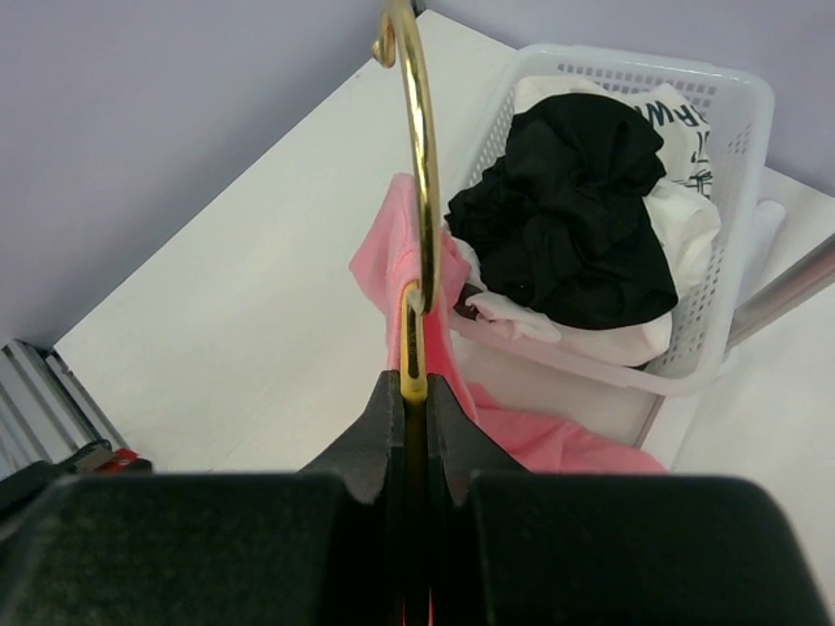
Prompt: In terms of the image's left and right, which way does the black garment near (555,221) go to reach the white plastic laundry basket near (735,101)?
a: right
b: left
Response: a

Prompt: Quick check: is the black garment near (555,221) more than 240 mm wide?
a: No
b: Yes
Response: a

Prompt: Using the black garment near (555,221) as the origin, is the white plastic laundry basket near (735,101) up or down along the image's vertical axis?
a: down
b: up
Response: b

